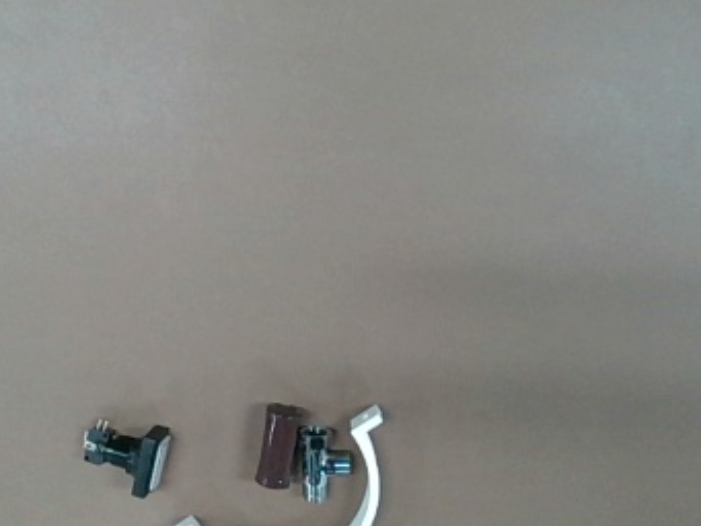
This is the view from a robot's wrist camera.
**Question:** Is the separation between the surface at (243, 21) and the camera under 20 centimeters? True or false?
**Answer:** false

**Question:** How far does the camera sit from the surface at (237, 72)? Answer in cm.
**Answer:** 58.9 centimeters

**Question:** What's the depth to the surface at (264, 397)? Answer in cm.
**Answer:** 62.4 centimeters

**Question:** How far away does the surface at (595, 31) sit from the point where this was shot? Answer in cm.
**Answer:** 61.3 centimeters

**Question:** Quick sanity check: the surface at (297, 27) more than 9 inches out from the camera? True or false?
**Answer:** true

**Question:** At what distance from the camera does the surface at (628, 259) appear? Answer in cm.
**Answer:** 63.9 centimeters

